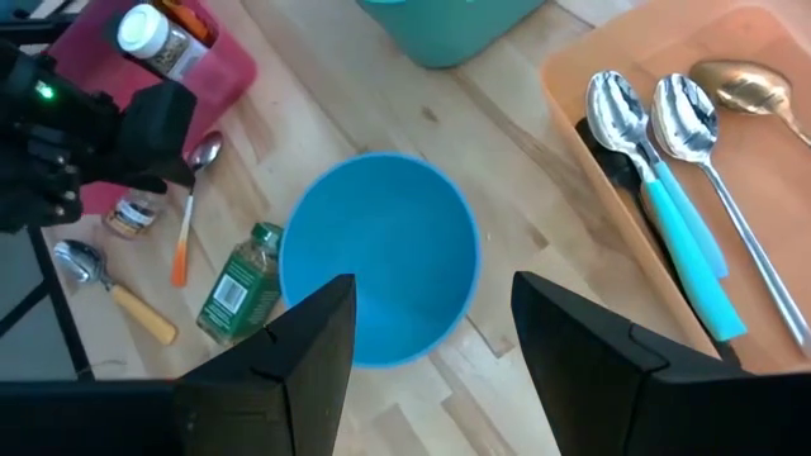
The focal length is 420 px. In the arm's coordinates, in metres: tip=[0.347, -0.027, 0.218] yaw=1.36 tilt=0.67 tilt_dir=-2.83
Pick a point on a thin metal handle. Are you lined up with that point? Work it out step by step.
Thin metal handle: at (790, 310)
Spot straight below the gripper: (526, 306)
Gap right in the picture ≈ 0.162 m
Gap up in the picture ≈ -0.003 m
Picture right, in the arm's axes = (cos(yaw), sin(yaw)) = (cos(1.36), sin(1.36)) = (0.209, 0.978)
Picture up, in the arm's axes = (-sin(yaw), cos(yaw)) = (-0.978, 0.209)
Move = gap right × picture right + gap up × picture up = 0.162 × (0.209, 0.978) + (-0.003) × (-0.978, 0.209) = (0.037, 0.158) m
Goal = tip + move = (0.347, -0.027) + (0.037, 0.158) = (0.384, 0.131) m
Length of the move = √(0.037² + 0.158²) = 0.162 m
Lined up (within 0.02 m)? 0.162 ≥ 0.02, so no
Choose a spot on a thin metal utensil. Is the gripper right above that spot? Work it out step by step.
Thin metal utensil: at (686, 118)
Spot straight below the gripper: (526, 306)
Gap right in the picture ≈ 0.115 m
Gap up in the picture ≈ 0.126 m
Picture right, in the arm's axes = (cos(yaw), sin(yaw)) = (cos(1.36), sin(1.36)) = (0.209, 0.978)
Picture up, in the arm's axes = (-sin(yaw), cos(yaw)) = (-0.978, 0.209)
Move = gap right × picture right + gap up × picture up = 0.115 × (0.209, 0.978) + 0.126 × (-0.978, 0.209) = (-0.099, 0.139) m
Goal = tip + move = (0.347, -0.027) + (-0.099, 0.139) = (0.248, 0.112) m
Length of the move = √((-0.099)² + 0.139²) = 0.171 m
Lined up (within 0.02 m)? 0.171 ≥ 0.02, so no
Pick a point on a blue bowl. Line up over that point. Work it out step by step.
Blue bowl: at (382, 227)
Spot straight below the gripper: (526, 306)
Gap right in the picture ≈ -0.114 m
Gap up in the picture ≈ 0.066 m
Picture right, in the arm's axes = (cos(yaw), sin(yaw)) = (cos(1.36), sin(1.36)) = (0.209, 0.978)
Picture up, in the arm's axes = (-sin(yaw), cos(yaw)) = (-0.978, 0.209)
Move = gap right × picture right + gap up × picture up = -0.114 × (0.209, 0.978) + 0.066 × (-0.978, 0.209) = (-0.088, -0.098) m
Goal = tip + move = (0.347, -0.027) + (-0.088, -0.098) = (0.259, -0.125) m
Length of the move = √((-0.088)² + (-0.098)²) = 0.132 m
Already lined up (within 0.02 m)? 0.132 ≥ 0.02, so no
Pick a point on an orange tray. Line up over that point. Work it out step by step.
Orange tray: at (672, 33)
Spot straight below the gripper: (526, 306)
Gap right in the picture ≈ 0.118 m
Gap up in the picture ≈ 0.200 m
Picture right, in the arm's axes = (cos(yaw), sin(yaw)) = (cos(1.36), sin(1.36)) = (0.209, 0.978)
Picture up, in the arm's axes = (-sin(yaw), cos(yaw)) = (-0.978, 0.209)
Move = gap right × picture right + gap up × picture up = 0.118 × (0.209, 0.978) + 0.200 × (-0.978, 0.209) = (-0.171, 0.157) m
Goal = tip + move = (0.347, -0.027) + (-0.171, 0.157) = (0.176, 0.130) m
Length of the move = √((-0.171)² + 0.157²) = 0.232 m
Already lined up (within 0.02 m)? 0.232 ≥ 0.02, so no
